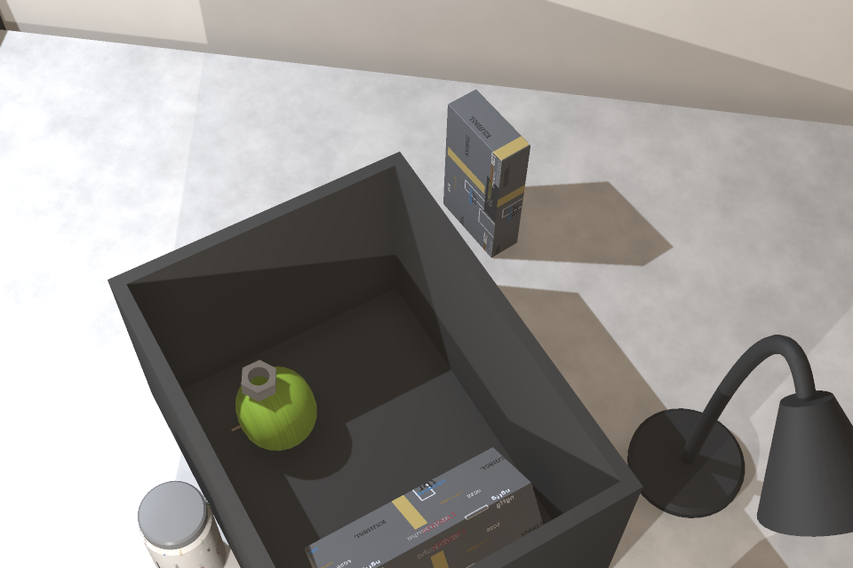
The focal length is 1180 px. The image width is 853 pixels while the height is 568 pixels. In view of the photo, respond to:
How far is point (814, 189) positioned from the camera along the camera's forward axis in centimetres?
139.6

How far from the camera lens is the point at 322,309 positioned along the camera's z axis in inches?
49.63

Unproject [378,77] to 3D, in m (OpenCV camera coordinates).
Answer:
(-0.060, -0.260, 1.483)

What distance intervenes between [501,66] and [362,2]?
0.194 metres

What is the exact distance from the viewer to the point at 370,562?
104.0cm

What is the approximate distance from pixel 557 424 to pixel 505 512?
0.349ft

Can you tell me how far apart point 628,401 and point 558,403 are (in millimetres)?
256

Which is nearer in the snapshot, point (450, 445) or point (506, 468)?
point (506, 468)

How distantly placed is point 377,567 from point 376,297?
1.170 ft

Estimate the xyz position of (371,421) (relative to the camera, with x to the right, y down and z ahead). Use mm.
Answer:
(-57, 142, 1219)

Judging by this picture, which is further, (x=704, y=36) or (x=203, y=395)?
(x=704, y=36)

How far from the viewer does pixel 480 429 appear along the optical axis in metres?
1.216

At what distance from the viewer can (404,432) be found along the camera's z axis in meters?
1.212

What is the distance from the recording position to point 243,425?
115.8 cm

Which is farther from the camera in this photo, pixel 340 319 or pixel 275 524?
pixel 340 319

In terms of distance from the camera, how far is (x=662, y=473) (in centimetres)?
117.6

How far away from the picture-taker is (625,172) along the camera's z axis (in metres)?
1.406
